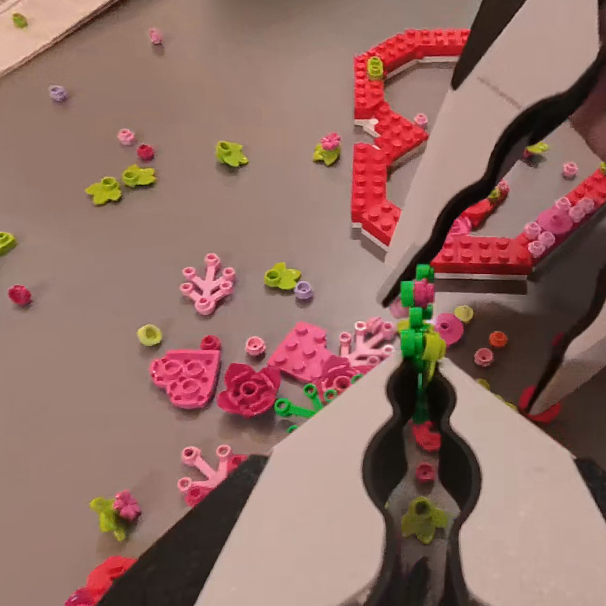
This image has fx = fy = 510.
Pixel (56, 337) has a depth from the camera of 0.230 meters.
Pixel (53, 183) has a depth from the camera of 0.293 meters.
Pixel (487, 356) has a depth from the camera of 0.193 meters.
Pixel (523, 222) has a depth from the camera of 0.244 meters.
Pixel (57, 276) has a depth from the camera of 0.252 meters.
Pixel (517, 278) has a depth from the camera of 0.221 meters.
